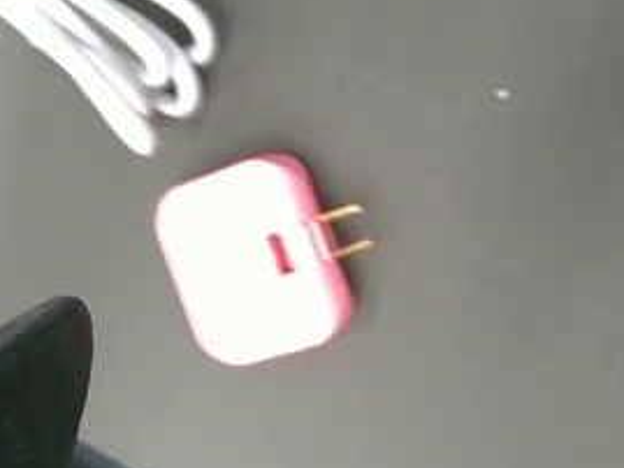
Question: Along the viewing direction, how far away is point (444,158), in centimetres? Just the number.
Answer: 28.6

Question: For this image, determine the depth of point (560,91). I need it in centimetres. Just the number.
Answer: 26.6

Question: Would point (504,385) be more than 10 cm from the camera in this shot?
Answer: Yes

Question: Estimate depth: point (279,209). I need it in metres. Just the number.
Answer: 0.298

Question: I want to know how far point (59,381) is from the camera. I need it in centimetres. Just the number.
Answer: 13.8

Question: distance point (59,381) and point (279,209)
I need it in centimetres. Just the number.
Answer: 16.5

